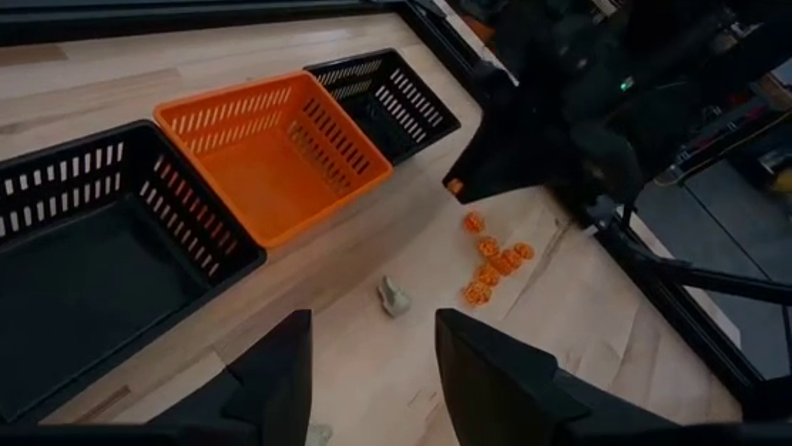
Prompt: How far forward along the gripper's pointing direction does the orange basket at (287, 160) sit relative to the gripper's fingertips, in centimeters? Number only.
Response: 30.4

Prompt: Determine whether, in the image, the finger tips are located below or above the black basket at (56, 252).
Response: below

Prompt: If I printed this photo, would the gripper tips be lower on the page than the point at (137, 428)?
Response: no

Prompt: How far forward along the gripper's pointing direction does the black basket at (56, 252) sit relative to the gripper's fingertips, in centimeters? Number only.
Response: 14.9

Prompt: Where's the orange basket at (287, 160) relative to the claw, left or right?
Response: left

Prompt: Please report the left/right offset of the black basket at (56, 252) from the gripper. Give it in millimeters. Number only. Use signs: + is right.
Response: -173

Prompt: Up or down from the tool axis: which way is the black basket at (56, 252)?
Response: down

